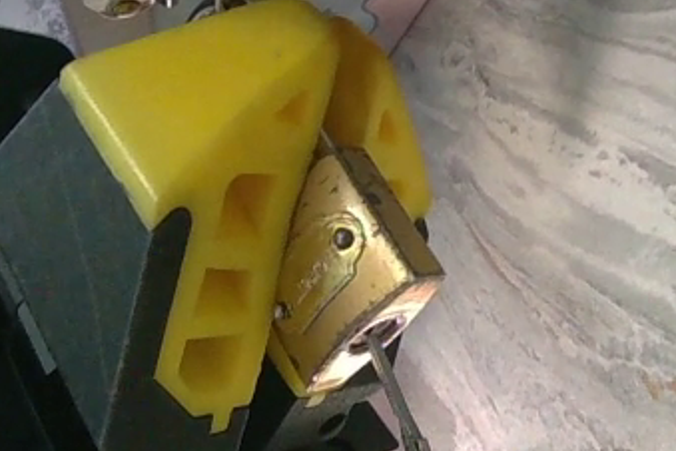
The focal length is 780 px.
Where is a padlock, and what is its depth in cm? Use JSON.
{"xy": [351, 268], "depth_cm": 11.3}
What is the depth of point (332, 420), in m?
0.150
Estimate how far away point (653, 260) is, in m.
0.114
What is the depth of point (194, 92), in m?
0.111
